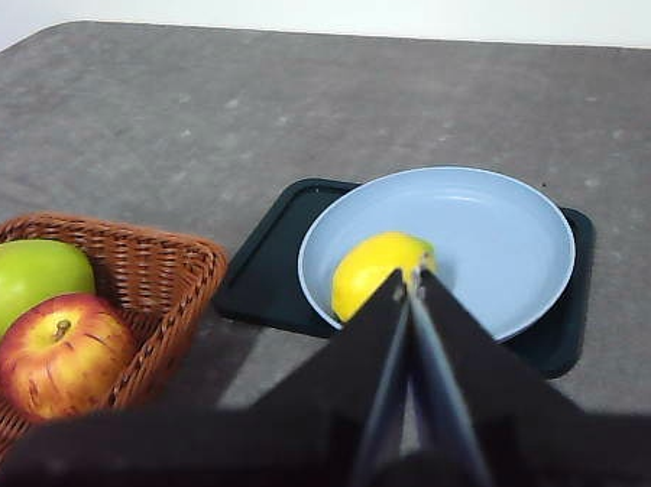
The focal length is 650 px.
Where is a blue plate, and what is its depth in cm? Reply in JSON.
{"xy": [501, 237], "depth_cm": 50.0}
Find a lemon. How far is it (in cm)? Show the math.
Location: (385, 252)
Opposite edges: (333, 291), (425, 241)
Span in the image = √((425 - 333)² + (291 - 241)²) = 105 px
True span ≈ 6.9 cm
Distance from the camera = focal length · true span / span in the image = 650 · 6.9 / 105 = 42.7 cm
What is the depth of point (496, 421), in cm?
6.7
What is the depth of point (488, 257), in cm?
48.6
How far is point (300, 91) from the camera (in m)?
0.747
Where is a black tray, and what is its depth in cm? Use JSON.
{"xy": [259, 291], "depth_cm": 48.2}
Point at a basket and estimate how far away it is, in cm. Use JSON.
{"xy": [159, 276], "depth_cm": 45.8}
